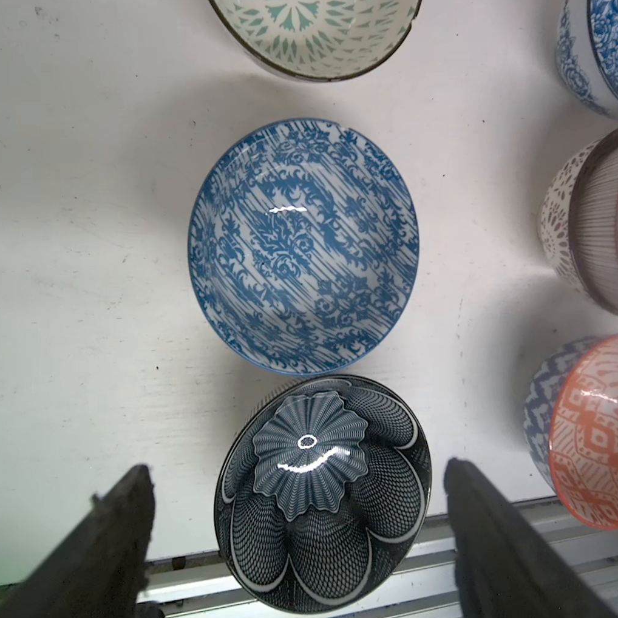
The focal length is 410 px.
Determine whether the blue-patterned bowl at (302, 238) is narrower than 20 cm.
A) No B) Yes
B) Yes
